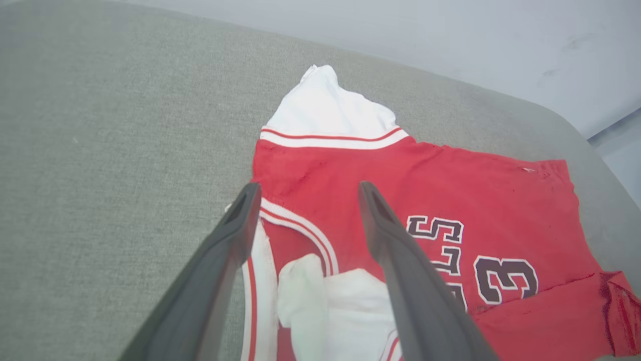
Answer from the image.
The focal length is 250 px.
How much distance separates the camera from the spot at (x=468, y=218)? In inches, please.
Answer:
10.4 in
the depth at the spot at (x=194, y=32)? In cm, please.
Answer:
32.9 cm
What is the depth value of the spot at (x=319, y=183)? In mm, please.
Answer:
236 mm
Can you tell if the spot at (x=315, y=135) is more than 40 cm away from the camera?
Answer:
no
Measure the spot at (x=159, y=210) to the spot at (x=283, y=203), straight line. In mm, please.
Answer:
94 mm
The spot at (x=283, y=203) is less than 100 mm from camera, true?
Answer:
no
